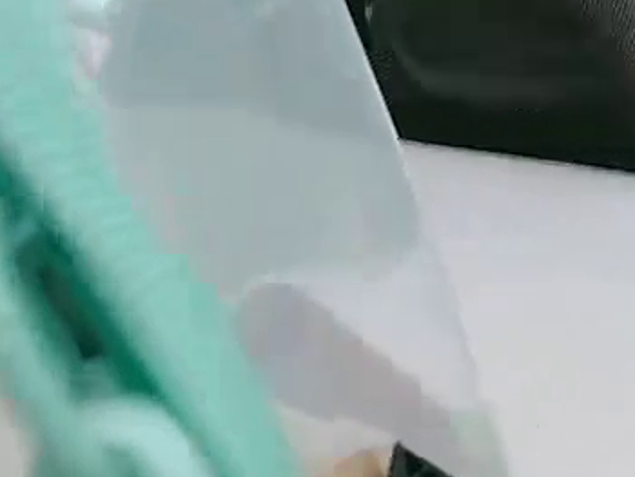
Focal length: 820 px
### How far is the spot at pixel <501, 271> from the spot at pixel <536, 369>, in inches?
Straight line: 2.6 inches.

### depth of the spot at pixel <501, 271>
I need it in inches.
14.9 inches.

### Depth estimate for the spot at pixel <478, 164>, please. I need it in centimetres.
Roughly 46.2 centimetres.

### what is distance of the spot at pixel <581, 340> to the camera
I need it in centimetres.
Approximately 34.1 centimetres.

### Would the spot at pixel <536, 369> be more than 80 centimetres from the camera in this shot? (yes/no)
no

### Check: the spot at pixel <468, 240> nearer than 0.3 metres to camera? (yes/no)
no

